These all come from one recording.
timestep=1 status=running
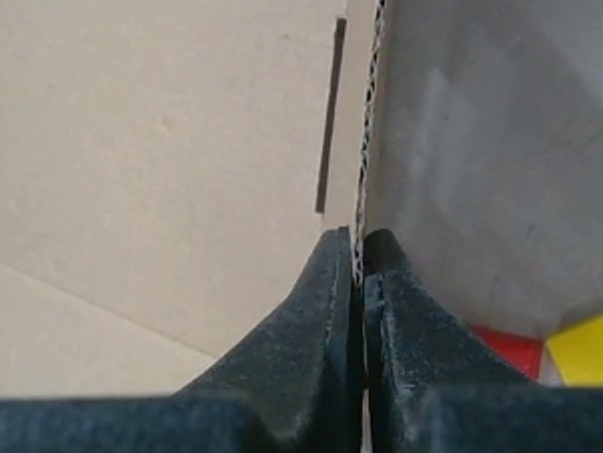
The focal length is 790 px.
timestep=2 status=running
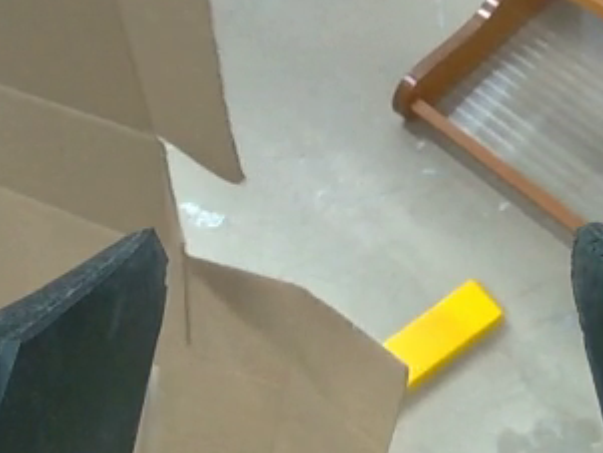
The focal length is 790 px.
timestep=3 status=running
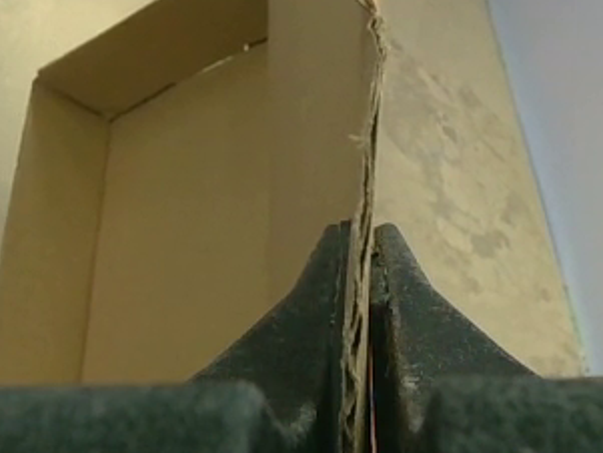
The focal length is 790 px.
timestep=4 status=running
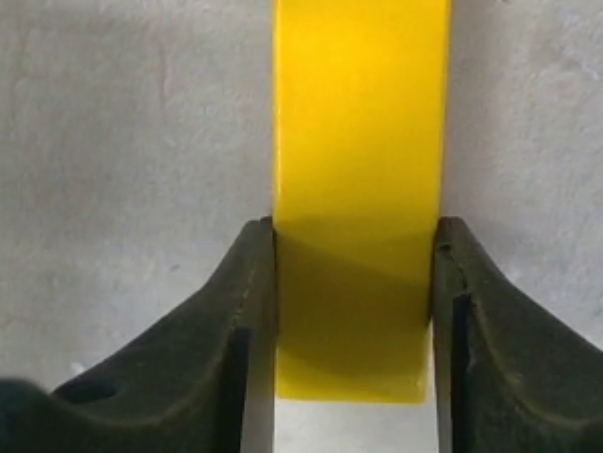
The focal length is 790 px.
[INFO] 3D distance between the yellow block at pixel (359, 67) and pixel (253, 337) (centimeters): 5.1
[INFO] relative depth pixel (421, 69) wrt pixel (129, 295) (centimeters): -3.5
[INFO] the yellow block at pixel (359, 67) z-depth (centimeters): 13.2
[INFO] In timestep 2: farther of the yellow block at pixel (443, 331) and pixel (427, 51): pixel (427, 51)
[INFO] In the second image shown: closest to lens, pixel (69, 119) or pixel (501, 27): pixel (69, 119)
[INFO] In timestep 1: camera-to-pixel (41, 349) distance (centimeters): 34.8
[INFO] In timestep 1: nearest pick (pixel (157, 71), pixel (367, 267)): pixel (367, 267)
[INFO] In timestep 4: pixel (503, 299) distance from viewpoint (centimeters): 10.3
